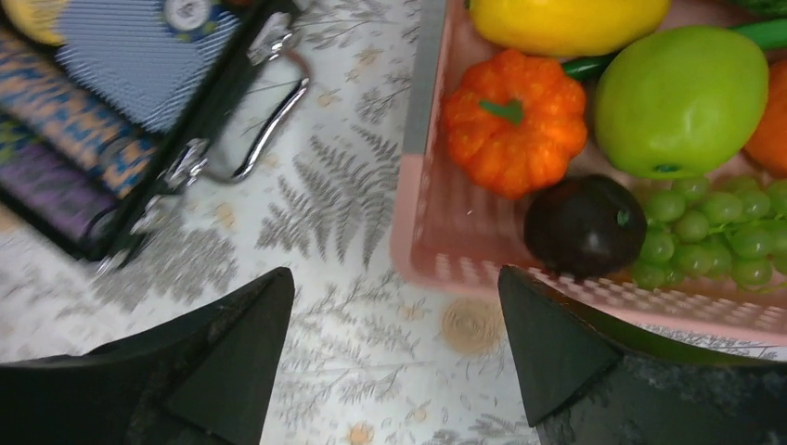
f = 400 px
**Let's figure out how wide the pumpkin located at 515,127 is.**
0.080 meters

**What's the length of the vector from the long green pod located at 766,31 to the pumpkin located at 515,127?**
0.153 meters

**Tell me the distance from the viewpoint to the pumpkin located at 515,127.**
0.218 meters

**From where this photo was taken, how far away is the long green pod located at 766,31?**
0.223 meters

